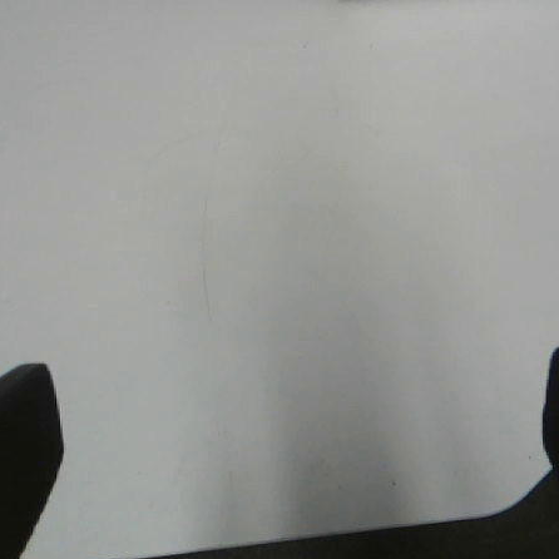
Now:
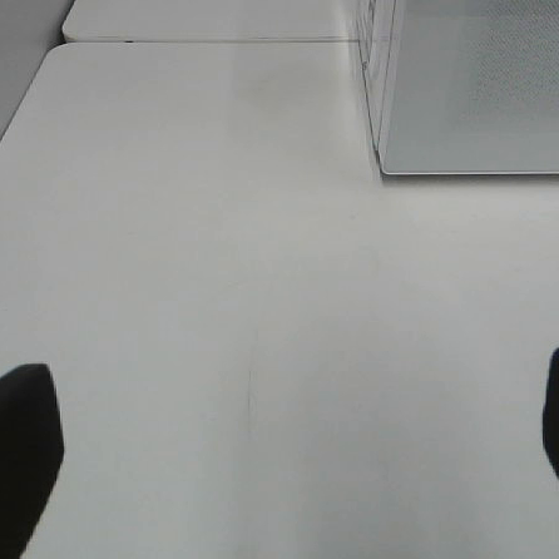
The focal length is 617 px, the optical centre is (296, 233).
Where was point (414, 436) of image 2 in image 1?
[385, 293]
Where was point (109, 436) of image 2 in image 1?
[50, 326]
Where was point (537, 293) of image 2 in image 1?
[516, 117]
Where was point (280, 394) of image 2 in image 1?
[236, 260]
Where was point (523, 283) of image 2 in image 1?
[501, 107]
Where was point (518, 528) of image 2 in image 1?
[495, 376]
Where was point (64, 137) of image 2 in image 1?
out of view
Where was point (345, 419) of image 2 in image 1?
[310, 281]
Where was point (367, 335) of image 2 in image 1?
[329, 184]
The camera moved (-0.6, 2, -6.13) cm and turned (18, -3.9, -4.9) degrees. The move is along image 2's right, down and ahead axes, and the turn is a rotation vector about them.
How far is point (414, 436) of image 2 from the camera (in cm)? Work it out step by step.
In image 1: (385, 293)
Lens distortion: small
With the camera's turn undone = (385, 293) rotated by (-18, 3.9, 4.9) degrees = (424, 514)
Shift in y = 514 - 436 = 78 px
Pixels from centre = 514 - 233 = 281 px
Depth = (focal length · move down - pixels from centre · move ahead) / shift = (617 · 2 - 281 · (-6.13)) / 78 = (1234 - (-1722.53)) / 78 = 2956.53 / 78 = 37.9 cm
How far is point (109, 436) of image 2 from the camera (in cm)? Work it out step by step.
In image 1: (50, 326)
Lens distortion: small
With the camera's turn undone = (50, 326) rotated by (-18, 3.9, 4.9) degrees = (60, 513)
Shift in y = 513 - 436 = 77 px
Pixels from centre = 513 - 233 = 280 px
Depth = (focal length · move down - pixels from centre · move ahead) / shift = (617 · 2 - 280 · (-6.13)) / 77 = (1234 - (-1716.4)) / 77 = 2950.4 / 77 = 38.3 cm
